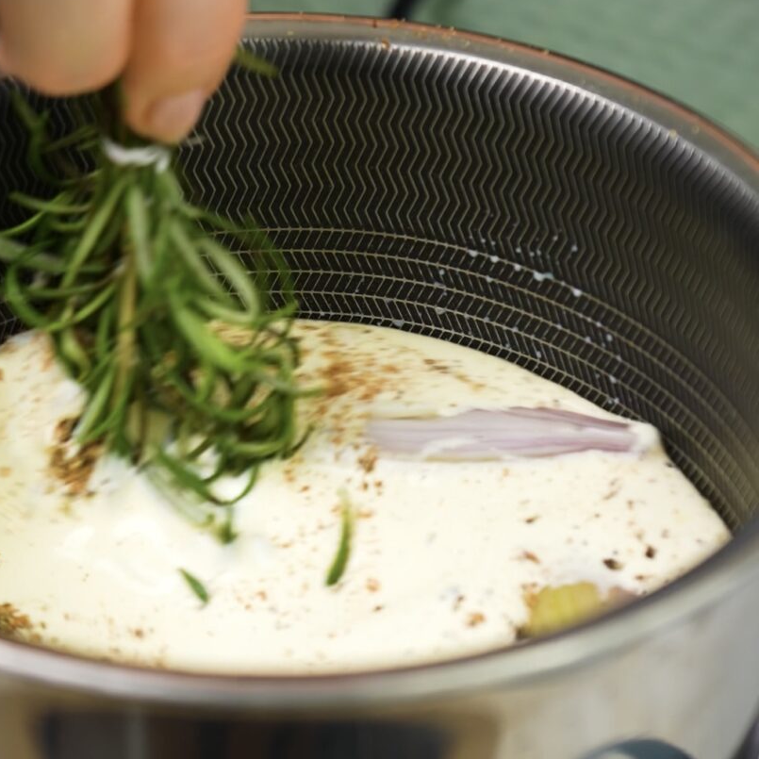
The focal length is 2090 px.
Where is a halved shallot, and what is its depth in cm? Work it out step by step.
Pixel: (505, 433)
Opposite edges: (369, 436), (652, 433)
Span in pixels = √((652 - 369)² + (436 - 433)²) = 283 px
Real span ≈ 4.7 cm
Depth = focal length × real span / span in pixels = 2090 × 4.7 / 283 = 34.7 cm
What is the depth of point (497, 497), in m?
0.335
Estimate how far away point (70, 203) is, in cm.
33.8
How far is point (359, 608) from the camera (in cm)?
31.2
